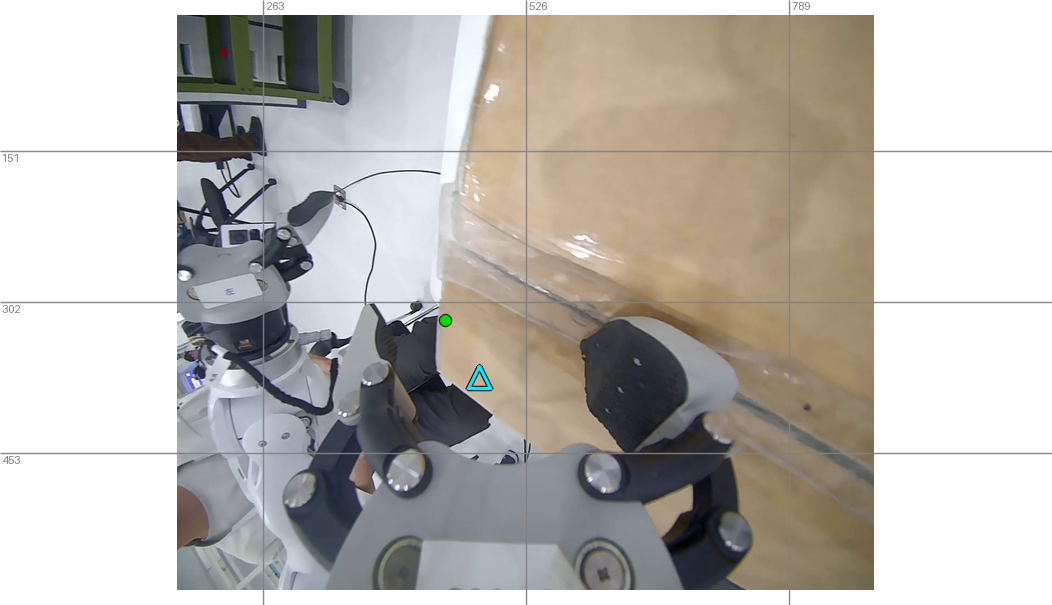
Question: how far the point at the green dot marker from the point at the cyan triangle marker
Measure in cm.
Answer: 4.6

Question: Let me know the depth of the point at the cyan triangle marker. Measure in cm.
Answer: 17.6

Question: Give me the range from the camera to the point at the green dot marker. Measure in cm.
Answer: 16.6

